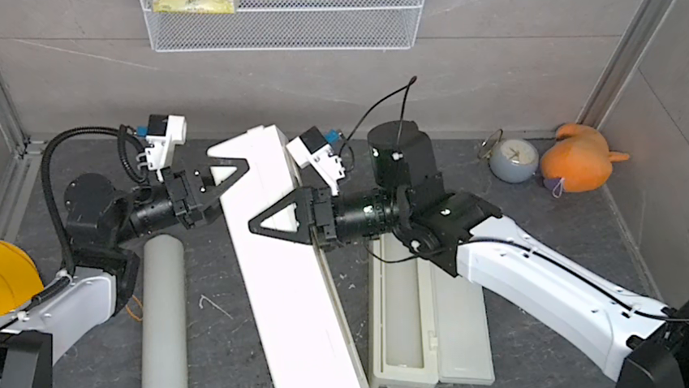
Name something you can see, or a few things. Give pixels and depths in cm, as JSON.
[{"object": "orange plush toy", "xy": [581, 157], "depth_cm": 109.0}]
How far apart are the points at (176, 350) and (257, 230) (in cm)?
30.9
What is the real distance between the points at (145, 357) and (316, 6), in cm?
58.7
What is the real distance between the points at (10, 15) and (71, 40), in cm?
10.9
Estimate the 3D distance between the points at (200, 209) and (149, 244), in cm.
35.0
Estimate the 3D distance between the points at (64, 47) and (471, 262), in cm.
83.8
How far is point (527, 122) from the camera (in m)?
1.228
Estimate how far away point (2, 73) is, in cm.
114.6
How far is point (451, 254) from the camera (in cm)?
60.2
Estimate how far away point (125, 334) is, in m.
0.957
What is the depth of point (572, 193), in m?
1.122
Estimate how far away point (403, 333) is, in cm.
87.5
